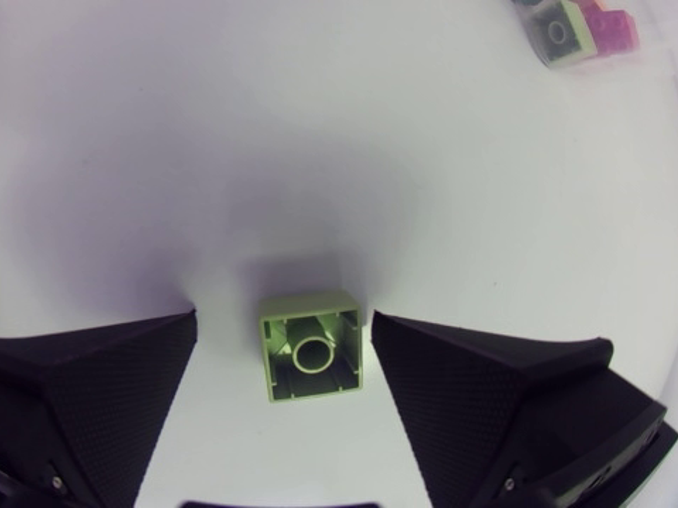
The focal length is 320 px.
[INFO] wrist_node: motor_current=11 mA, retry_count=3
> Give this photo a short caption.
A gripper lines up with a small green toy brick.
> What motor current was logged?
The logged motor current was 11 mA.
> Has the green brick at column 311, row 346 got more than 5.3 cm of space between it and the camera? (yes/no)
yes
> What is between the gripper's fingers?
an upturned green brick
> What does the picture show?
An upturned green toy brick sits on a white surface between two black gripper fingers, with a few more bricks in the top right corner.
